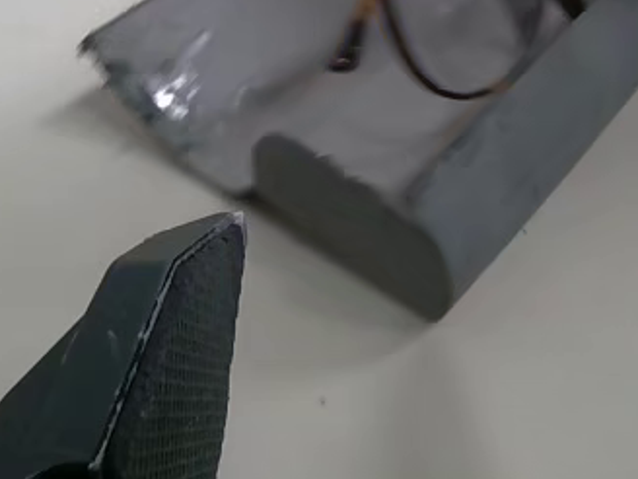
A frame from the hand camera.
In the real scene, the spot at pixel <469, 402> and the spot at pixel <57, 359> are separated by 110 mm, point to point.
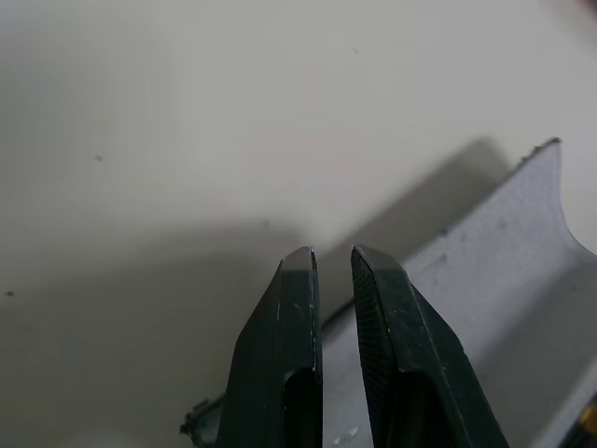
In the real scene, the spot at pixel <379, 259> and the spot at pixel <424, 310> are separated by 18 mm, point to point.
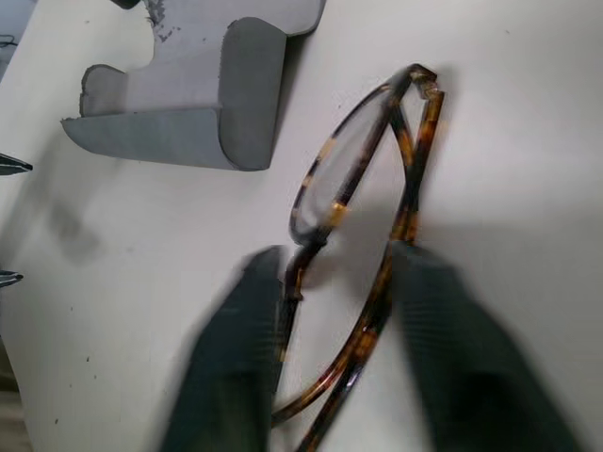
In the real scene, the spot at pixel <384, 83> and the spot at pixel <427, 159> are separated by 31 mm, point to point.
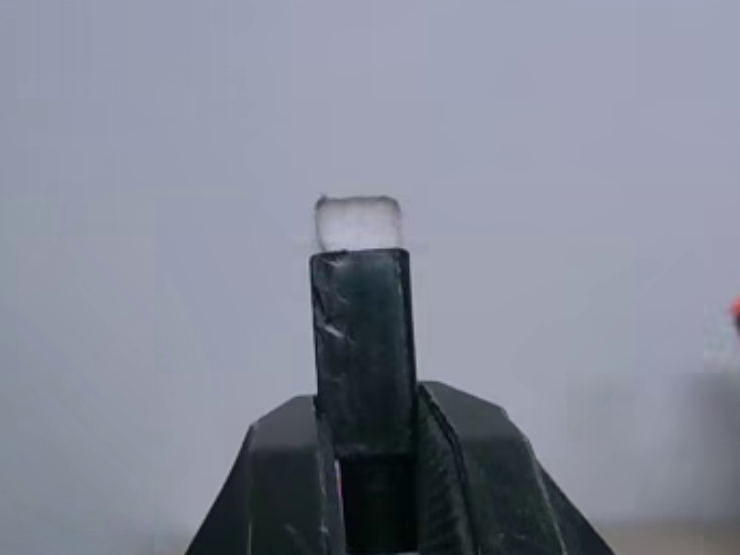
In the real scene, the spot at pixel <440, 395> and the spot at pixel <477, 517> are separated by 26 mm, point to point.
